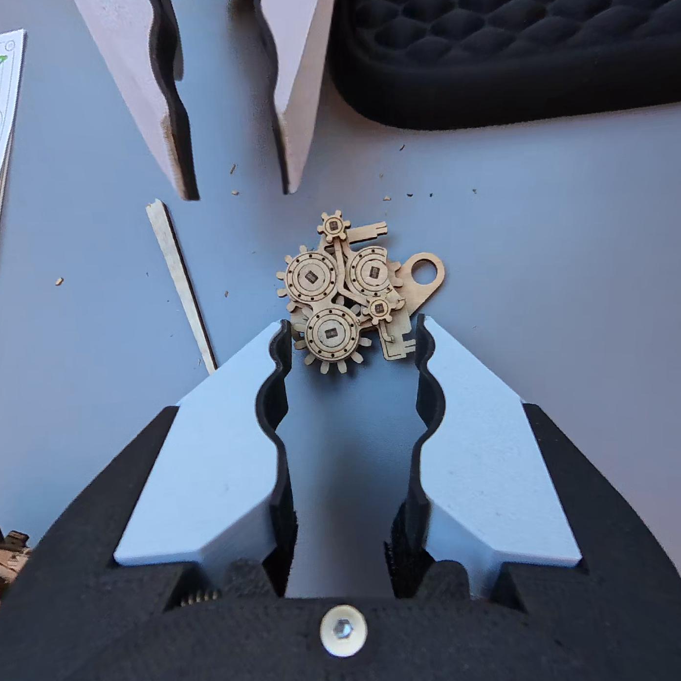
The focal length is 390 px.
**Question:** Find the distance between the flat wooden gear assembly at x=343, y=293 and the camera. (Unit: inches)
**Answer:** Roughly 5.7 in.

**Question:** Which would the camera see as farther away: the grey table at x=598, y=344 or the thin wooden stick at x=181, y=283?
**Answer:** That's the thin wooden stick.

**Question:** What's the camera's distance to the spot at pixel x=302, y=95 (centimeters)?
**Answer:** It's about 12.8 cm away.

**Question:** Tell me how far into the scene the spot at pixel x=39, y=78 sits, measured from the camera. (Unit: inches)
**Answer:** Close to 9.0 in.

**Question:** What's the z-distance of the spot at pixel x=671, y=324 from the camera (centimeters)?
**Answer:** About 13.4 cm from the camera.

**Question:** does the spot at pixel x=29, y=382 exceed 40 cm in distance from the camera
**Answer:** Nope.

